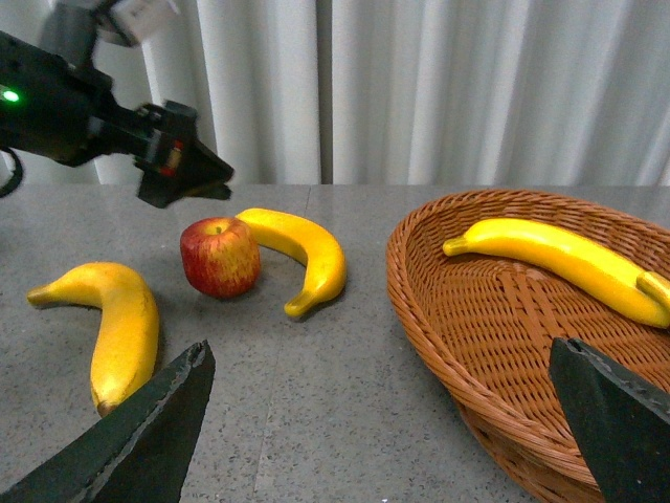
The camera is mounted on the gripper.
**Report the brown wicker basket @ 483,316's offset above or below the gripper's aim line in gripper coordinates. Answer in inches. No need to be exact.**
down by 6 inches

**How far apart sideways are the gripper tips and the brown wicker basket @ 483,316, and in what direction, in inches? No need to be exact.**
right by 4 inches

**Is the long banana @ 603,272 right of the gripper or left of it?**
right

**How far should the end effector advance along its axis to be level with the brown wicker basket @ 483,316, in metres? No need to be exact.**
0.19 metres

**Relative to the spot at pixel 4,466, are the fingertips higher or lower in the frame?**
higher

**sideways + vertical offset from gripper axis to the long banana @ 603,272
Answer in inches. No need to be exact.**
right by 8 inches; down by 5 inches

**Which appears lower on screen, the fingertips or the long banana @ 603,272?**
the fingertips

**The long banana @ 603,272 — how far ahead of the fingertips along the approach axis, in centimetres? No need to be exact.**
22 centimetres

